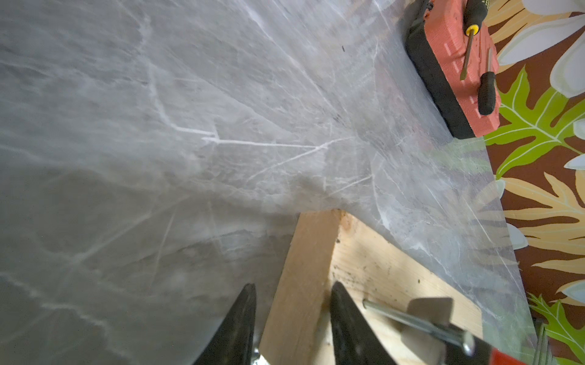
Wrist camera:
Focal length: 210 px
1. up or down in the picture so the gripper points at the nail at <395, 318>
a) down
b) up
a
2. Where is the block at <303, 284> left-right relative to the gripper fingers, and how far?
0.006 metres right.
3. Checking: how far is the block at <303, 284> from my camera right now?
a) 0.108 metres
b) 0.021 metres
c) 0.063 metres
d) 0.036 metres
a
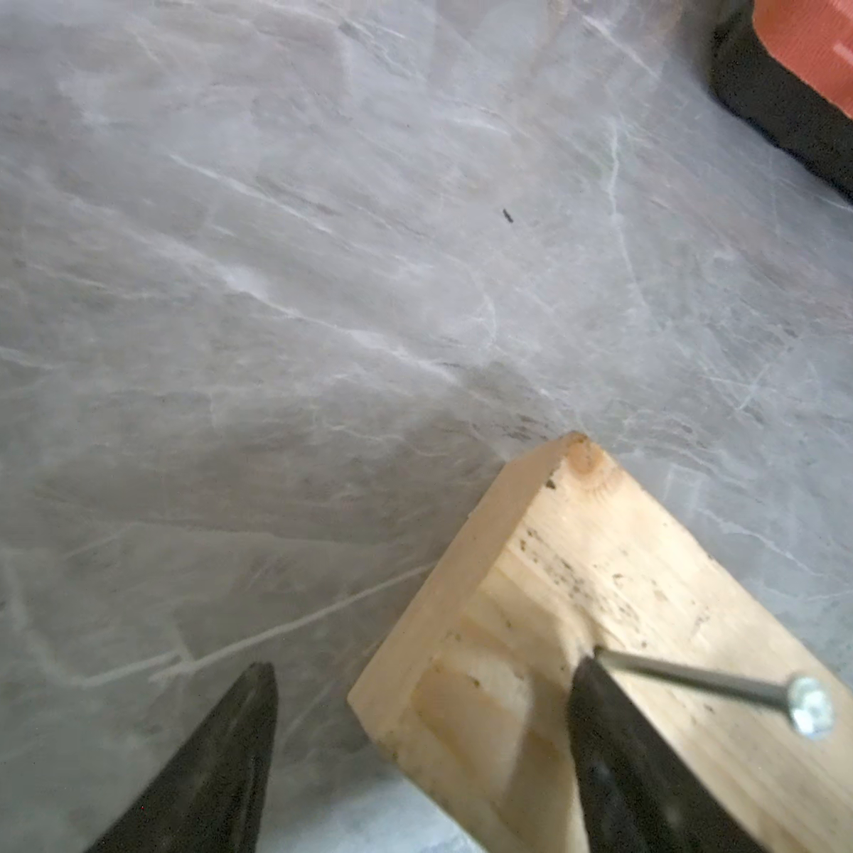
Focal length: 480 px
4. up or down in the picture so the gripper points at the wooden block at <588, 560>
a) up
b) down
a
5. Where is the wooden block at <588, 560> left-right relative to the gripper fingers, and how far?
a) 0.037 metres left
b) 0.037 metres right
b
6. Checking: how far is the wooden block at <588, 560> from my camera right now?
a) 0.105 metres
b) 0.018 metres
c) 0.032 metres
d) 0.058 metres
a
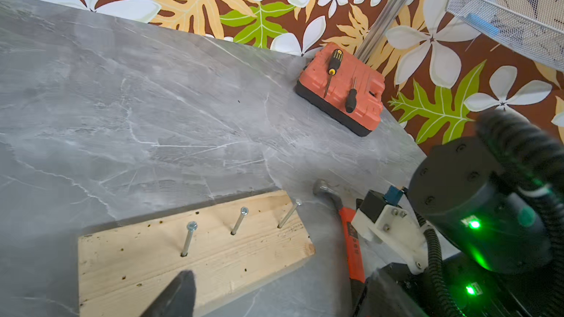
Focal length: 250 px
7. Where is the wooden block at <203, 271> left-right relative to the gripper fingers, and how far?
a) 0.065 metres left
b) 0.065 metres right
a
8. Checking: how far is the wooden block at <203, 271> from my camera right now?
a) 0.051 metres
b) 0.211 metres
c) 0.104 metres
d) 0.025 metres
b
